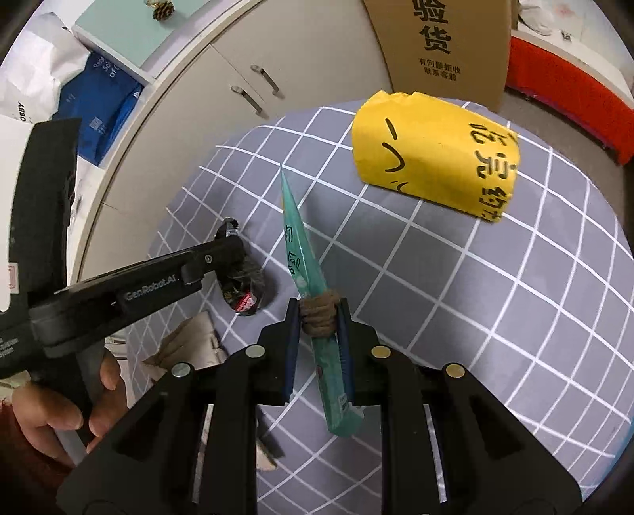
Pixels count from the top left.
What's the range from the camera to the grey checked tablecloth at (x=456, y=285)?
12.1 centimeters
From the camera, how far is the long teal plastic packet at (x=302, y=253)?
12.1 centimeters
Let me know the depth of the spot at pixel (x=400, y=199).
14.7 centimeters
Determine whether the spot at pixel (x=483, y=335) is positioned at a distance of less than 4 centimeters from the camera. True or false?
False
Tell me the distance between the camera and the spot at pixel (x=141, y=292).
7.6 centimeters
